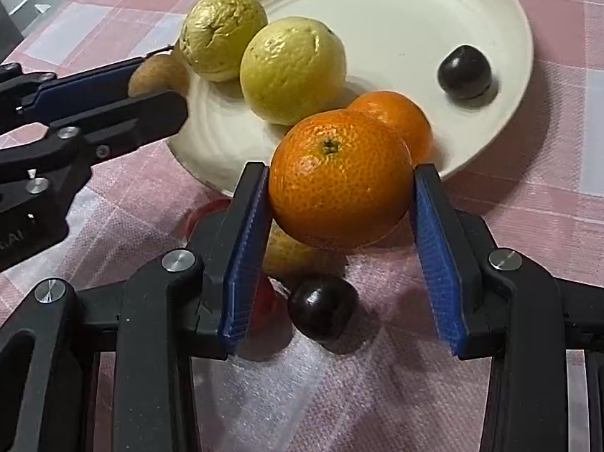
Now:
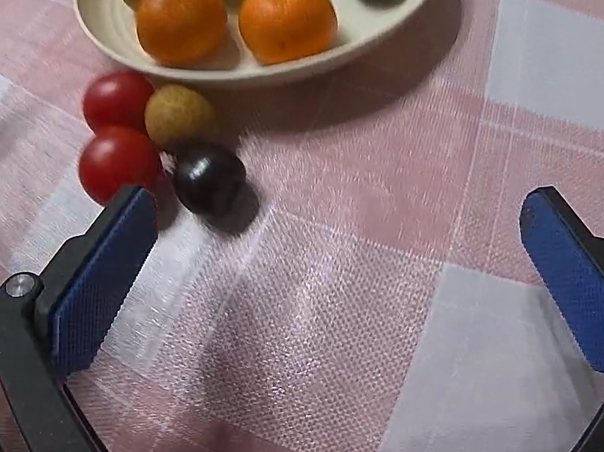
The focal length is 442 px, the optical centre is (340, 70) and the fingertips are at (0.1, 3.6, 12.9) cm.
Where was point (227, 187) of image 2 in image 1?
[341, 311]
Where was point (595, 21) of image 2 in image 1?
out of view
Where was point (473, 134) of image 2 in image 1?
[570, 232]
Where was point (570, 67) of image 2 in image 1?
out of view
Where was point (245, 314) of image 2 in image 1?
[364, 423]
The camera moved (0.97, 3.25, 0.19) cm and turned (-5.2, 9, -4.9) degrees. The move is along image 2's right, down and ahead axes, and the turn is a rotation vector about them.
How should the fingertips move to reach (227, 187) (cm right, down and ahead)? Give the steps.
In image 1: (341, 311)
Lens distortion: too large to triangulate
Depth by eye ≈ 13.9 cm
Right of the camera ≈ -3.7 cm
Down from the camera ≈ 3.8 cm
From the fingertips = (right, down, depth) − fingertips = (-3.7, 3.8, 13.9) − (0.1, 3.6, 12.9) = (-3.8, 0.2, 1.0) cm
Between the fingers? maybe
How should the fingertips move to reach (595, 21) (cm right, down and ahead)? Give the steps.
In image 1: out of view, so can't triangulate
Depth by eye ≈ 21.1 cm
Right of the camera ≈ 13.9 cm
Down from the camera ≈ -2.7 cm
From the fingertips = (right, down, depth) − fingertips = (13.9, -2.7, 21.1) − (0.1, 3.6, 12.9) = (13.8, -6.3, 8.2) cm
Between the fingers? no
